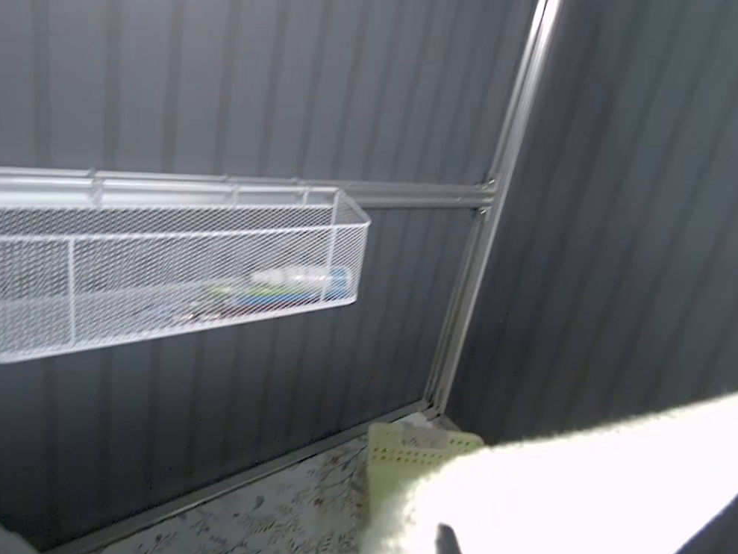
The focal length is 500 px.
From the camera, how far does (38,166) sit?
0.523m

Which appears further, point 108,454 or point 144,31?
point 108,454

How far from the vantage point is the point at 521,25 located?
32.75 inches

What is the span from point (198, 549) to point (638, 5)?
0.977m

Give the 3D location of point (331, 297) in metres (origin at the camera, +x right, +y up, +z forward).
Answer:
(-0.044, -0.024, 0.664)

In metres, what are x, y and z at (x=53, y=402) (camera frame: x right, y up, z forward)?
(-0.364, -0.136, 0.636)

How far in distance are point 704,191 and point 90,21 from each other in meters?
0.772

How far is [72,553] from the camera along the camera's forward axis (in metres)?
0.697

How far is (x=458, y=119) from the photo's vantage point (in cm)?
83.5

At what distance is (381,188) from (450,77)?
0.658ft

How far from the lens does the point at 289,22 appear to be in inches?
23.64

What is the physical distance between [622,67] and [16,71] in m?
0.776

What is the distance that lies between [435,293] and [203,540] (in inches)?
21.76

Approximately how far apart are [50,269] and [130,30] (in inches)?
9.08

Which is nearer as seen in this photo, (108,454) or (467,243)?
(108,454)

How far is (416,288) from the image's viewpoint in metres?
0.961

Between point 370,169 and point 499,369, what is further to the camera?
point 499,369

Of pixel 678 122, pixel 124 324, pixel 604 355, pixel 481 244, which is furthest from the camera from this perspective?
pixel 481 244

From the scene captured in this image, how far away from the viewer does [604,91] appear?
0.779m

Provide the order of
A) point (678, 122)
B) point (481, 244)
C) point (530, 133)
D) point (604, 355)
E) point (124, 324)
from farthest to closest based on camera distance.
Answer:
point (481, 244) > point (530, 133) > point (604, 355) > point (678, 122) > point (124, 324)

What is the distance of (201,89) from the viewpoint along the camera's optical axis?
0.577 meters

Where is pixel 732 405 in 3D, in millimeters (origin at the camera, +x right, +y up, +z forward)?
(125, -41, 159)

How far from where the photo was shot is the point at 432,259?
0.953 metres
